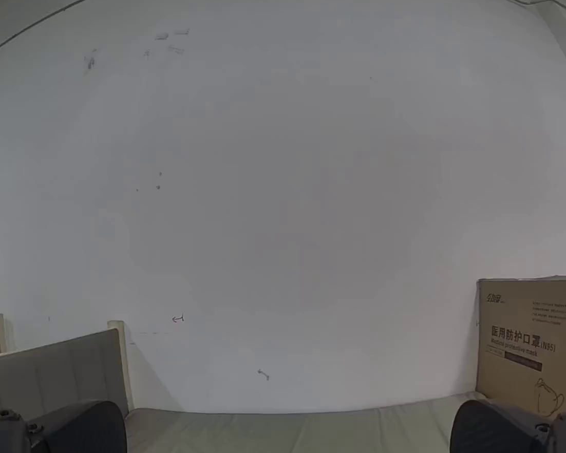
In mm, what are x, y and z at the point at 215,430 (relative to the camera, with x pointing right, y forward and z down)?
(-242, 828, 699)

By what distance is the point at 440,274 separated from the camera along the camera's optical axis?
3.491 ft

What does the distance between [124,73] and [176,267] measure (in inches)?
43.83

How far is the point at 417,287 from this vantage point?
1058 mm

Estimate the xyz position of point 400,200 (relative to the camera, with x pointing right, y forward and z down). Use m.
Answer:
(0.475, 1.124, -0.114)

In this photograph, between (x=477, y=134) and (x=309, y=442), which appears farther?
(x=477, y=134)

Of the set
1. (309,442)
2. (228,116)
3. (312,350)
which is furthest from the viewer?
(228,116)

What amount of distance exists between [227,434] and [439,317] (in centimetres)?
92.6

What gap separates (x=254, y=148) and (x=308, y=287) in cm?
60.5

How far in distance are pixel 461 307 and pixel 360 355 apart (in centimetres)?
48.0

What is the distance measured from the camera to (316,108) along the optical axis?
3.979ft

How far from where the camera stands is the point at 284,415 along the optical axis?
0.952m

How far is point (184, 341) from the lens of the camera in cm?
104.8

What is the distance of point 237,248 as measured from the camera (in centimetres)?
111.0

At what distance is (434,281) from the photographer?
1059 millimetres

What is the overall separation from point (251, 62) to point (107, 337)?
1.350 metres

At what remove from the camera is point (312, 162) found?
45.87 inches

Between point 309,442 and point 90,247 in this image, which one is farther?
point 90,247

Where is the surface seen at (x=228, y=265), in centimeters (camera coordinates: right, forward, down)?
(-20.8, 109.9, 14.6)

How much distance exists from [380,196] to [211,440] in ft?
3.573

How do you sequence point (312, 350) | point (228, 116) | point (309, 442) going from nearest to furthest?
point (309, 442)
point (312, 350)
point (228, 116)

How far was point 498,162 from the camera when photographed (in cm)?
114.4

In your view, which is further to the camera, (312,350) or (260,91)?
(260,91)
